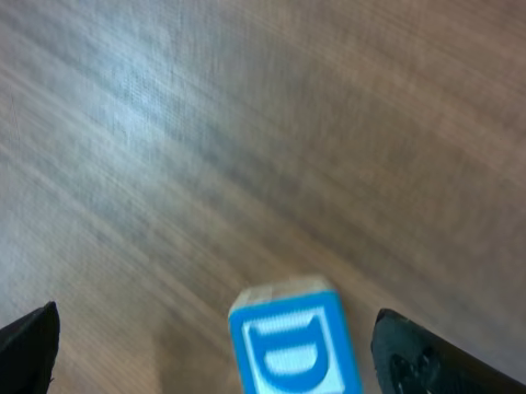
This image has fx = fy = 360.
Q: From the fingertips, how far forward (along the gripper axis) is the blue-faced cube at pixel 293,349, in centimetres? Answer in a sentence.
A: The fingertips would draw level with the blue-faced cube at pixel 293,349 after a forward move of 0.8 centimetres.
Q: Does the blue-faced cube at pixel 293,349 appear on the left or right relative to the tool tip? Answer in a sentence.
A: To reach the blue-faced cube at pixel 293,349, the hand has to go right.
